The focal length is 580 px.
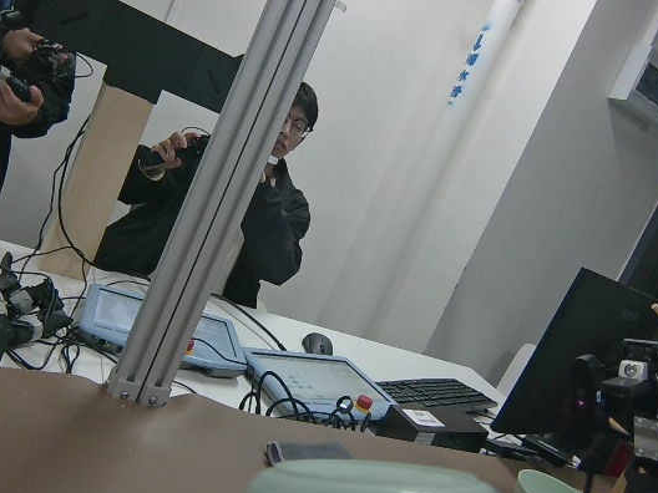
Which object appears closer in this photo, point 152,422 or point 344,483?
point 344,483

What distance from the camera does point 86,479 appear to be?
500mm

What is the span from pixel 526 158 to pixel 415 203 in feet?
1.528

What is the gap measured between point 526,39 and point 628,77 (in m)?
0.366

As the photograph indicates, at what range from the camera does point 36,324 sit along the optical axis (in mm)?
850

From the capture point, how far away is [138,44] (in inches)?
42.10

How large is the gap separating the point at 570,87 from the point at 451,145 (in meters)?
0.465

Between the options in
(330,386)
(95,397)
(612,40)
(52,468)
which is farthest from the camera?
(612,40)

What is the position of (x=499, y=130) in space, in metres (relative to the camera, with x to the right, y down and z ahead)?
(0.602, -0.413, 2.058)

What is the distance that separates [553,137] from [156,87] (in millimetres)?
1409

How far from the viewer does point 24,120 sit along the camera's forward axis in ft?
4.203

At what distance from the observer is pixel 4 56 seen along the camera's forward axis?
1227 millimetres

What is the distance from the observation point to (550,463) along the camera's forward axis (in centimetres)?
115.4

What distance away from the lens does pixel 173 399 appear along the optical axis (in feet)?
2.246

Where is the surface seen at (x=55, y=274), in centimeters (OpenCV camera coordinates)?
(-52.8, 5.4, 111.0)

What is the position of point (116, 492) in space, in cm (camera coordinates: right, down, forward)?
(-18.3, 21.2, 50.1)

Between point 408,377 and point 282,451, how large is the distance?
0.744 m

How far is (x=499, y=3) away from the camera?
2.121 metres

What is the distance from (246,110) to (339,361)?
71.7cm

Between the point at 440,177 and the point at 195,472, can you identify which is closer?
the point at 195,472

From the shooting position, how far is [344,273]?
2.382 metres

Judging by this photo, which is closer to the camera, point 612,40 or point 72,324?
point 72,324

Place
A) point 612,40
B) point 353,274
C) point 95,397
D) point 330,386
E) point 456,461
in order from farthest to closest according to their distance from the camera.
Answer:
1. point 353,274
2. point 612,40
3. point 330,386
4. point 456,461
5. point 95,397
